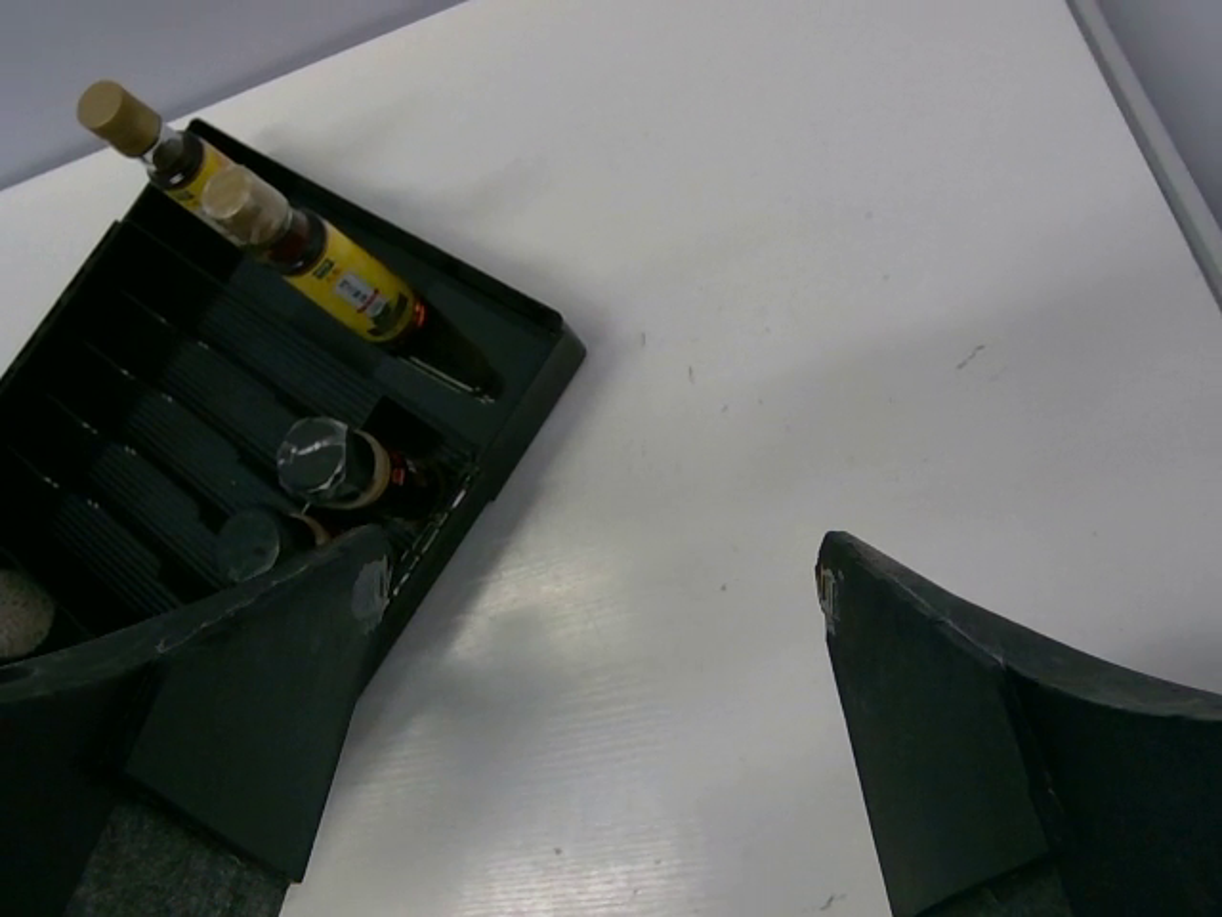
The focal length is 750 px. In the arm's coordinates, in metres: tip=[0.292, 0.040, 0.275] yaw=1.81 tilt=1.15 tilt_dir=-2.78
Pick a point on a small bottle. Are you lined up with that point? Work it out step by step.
Small bottle: pixel (333, 467)
Going straight down, the gripper lands at: (751, 616)
Offset right in the picture ≈ -0.174 m
Offset up in the picture ≈ 0.063 m
Picture right, in the arm's axes = (cos(yaw), sin(yaw)) = (cos(1.81), sin(1.81)) = (-0.237, 0.972)
Picture up, in the arm's axes = (-sin(yaw), cos(yaw)) = (-0.972, -0.237)
Move = offset right * picture right + offset up * picture up = -0.174 * (-0.237, 0.972) + 0.063 * (-0.972, -0.237) = (-0.020, -0.184) m
New position = tip + move = (0.292, 0.040) + (-0.020, -0.184) = (0.272, -0.144) m
Distance to move = sqrt((-0.020)^2 + (-0.184)^2) = 0.185 m
Lined up (within 0.02 m)? 0.185 >= 0.02, so no
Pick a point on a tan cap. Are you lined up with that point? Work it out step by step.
Tan cap: pixel (111, 113)
Going straight down, the gripper lands at: (751, 616)
Offset right in the picture ≈ -0.289 m
Offset up in the picture ≈ 0.240 m
Picture right, in the arm's axes = (cos(yaw), sin(yaw)) = (cos(1.81), sin(1.81)) = (-0.237, 0.972)
Picture up, in the arm's axes = (-sin(yaw), cos(yaw)) = (-0.972, -0.237)
Move = offset right * picture right + offset up * picture up = -0.289 * (-0.237, 0.972) + 0.240 * (-0.972, -0.237) = (-0.165, -0.338) m
New position = tip + move = (0.292, 0.040) + (-0.165, -0.338) = (0.127, -0.298) m
Distance to move = sqrt((-0.165)^2 + (-0.338)^2) = 0.376 m
Lined up (within 0.02 m)? 0.376 >= 0.02, so no
